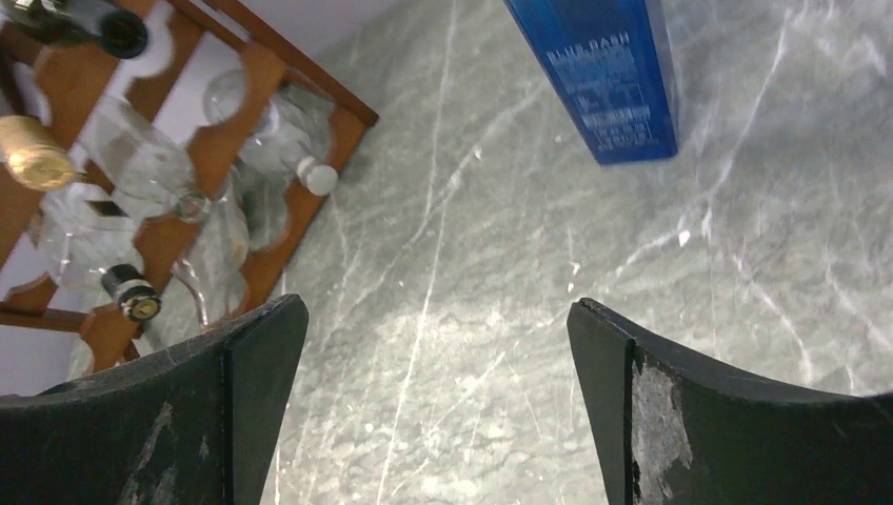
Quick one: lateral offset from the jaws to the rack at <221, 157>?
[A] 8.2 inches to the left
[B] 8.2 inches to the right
A
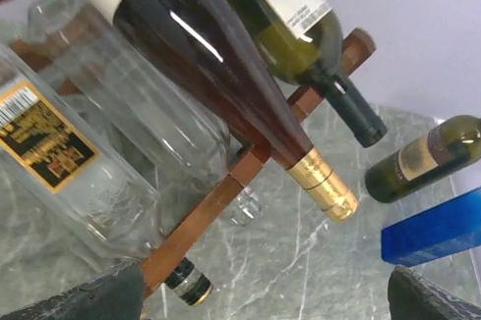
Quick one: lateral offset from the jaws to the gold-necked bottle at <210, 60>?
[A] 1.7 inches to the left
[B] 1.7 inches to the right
A
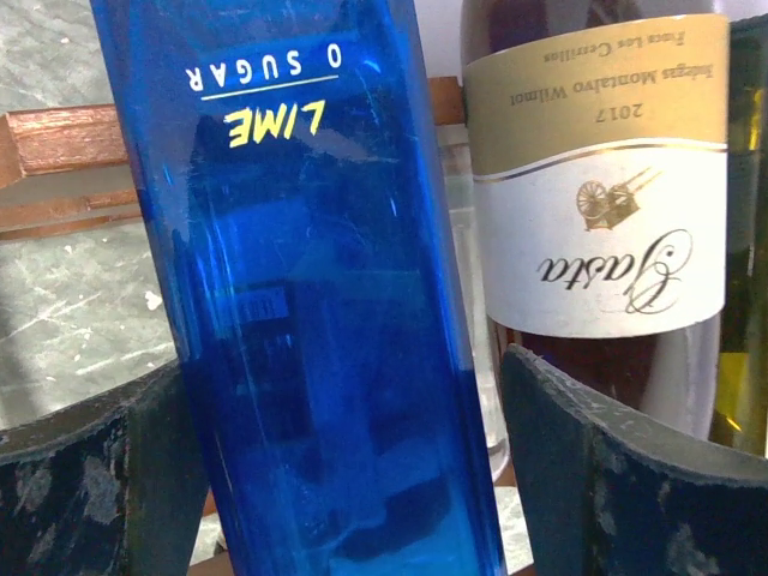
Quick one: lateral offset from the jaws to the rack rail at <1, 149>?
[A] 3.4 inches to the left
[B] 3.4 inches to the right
A
